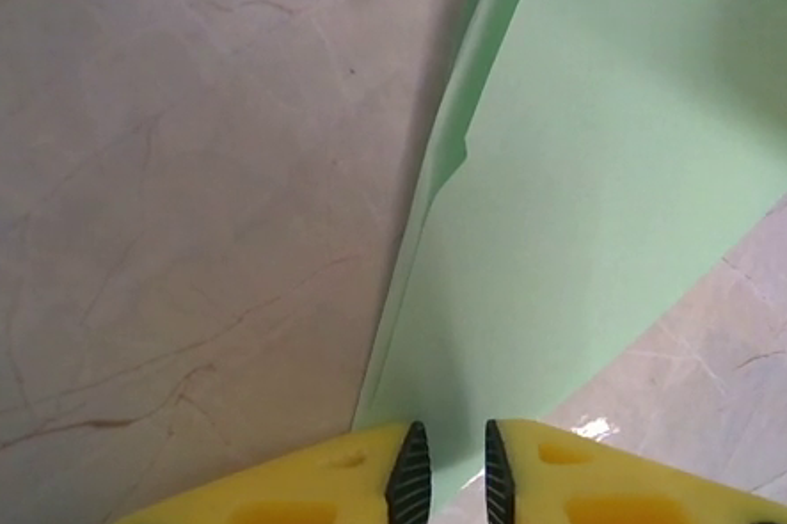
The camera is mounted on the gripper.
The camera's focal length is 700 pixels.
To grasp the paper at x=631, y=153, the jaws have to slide right.
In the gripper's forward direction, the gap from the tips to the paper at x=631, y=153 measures 24 millimetres.
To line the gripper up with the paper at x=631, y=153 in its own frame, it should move 26 millimetres to the right and 33 millimetres up.
